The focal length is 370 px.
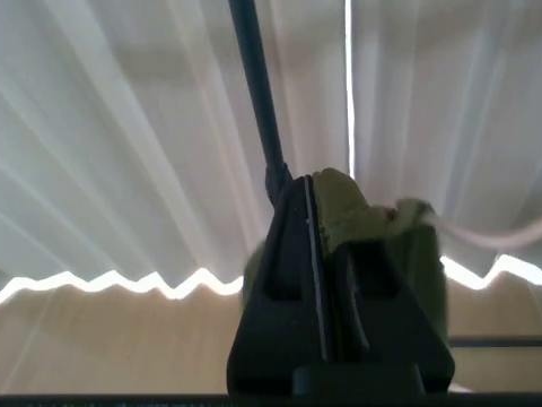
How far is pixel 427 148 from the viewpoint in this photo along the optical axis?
2.450 ft

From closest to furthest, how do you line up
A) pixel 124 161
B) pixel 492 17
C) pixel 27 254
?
pixel 492 17
pixel 124 161
pixel 27 254

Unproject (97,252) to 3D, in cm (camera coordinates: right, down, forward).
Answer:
(-54.7, 15.5, 119.8)

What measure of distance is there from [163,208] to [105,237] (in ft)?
0.753

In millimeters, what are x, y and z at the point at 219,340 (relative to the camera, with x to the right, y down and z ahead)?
(-161, 431, 1176)

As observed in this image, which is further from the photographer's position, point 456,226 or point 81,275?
point 81,275

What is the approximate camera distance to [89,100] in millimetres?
737

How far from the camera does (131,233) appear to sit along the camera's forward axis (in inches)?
42.19

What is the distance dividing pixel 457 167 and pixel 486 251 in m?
0.377

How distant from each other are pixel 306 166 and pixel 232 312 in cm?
61.5

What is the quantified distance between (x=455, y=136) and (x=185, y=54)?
512mm

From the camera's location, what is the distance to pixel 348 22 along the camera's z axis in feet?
1.785

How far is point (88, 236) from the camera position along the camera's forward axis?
1.119 m

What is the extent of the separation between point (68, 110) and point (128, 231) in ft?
1.343

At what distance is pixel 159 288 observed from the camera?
1331 mm

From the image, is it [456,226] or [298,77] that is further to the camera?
[456,226]

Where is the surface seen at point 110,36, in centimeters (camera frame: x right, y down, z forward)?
(-25.8, -26.8, 60.6)

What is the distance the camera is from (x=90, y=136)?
0.805 metres

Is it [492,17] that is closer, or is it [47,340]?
[492,17]

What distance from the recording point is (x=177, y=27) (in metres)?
0.590

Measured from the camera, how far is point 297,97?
2.326 feet

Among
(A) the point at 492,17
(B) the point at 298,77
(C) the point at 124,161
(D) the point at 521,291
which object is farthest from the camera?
(D) the point at 521,291

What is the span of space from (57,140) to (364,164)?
653 millimetres
